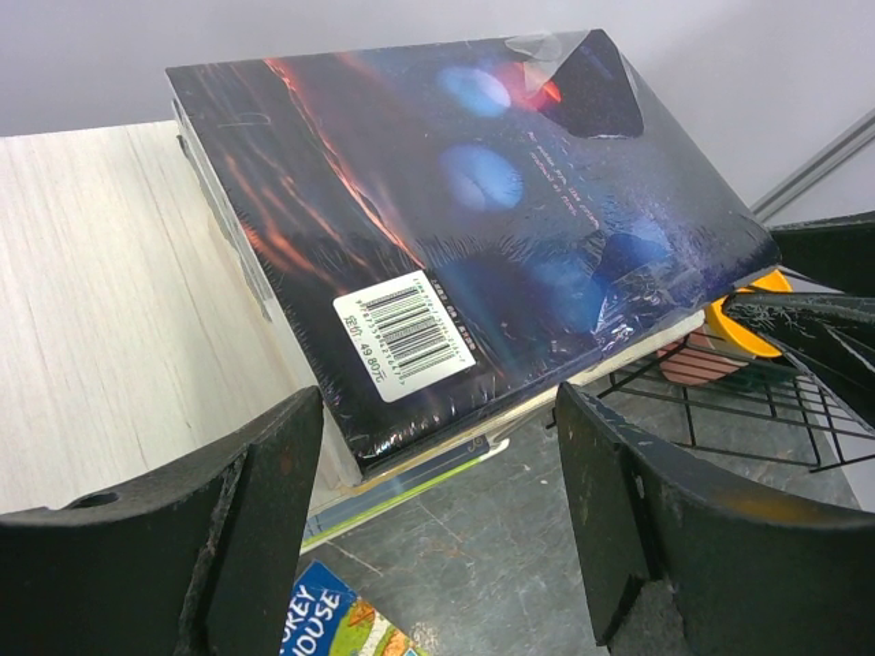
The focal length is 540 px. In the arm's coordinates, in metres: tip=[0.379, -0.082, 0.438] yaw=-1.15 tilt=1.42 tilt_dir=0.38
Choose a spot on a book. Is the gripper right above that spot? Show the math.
Book: at (469, 219)
Where the gripper would land: (436, 400)
Error right in the picture ≈ 0.011 m
Error up in the picture ≈ 0.069 m
Picture right, in the arm's axes = (cos(yaw), sin(yaw)) = (cos(-1.15), sin(-1.15)) = (0.408, -0.913)
Picture up, in the arm's axes = (-sin(yaw), cos(yaw)) = (0.913, 0.408)
Move = error right × picture right + error up × picture up = 0.011 × (0.408, -0.913) + 0.069 × (0.913, 0.408) = (0.067, 0.018) m
Target = tip + move = (0.379, -0.082) + (0.067, 0.018) = (0.446, -0.064) m
Distance to move = √(0.067² + 0.018²) = 0.069 m
Lined up (within 0.02 m)? 0.069 ≥ 0.02, so no
